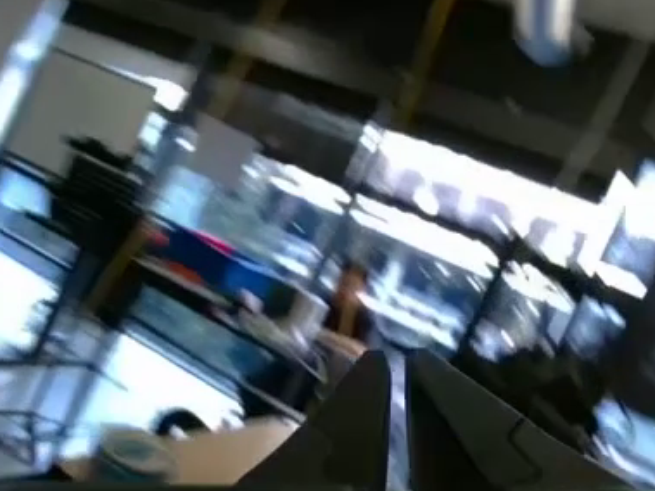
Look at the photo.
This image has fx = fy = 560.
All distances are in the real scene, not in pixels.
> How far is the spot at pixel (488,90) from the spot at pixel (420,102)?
Approximately 40.0 centimetres
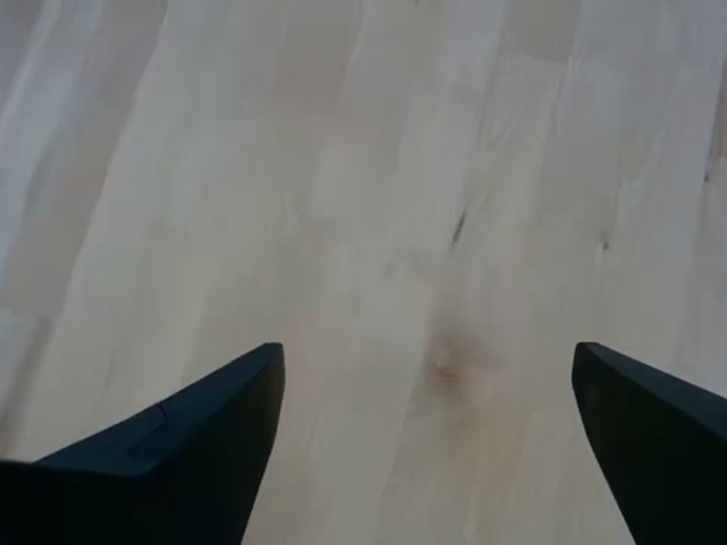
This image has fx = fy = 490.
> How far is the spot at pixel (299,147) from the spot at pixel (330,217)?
Approximately 5.2 centimetres
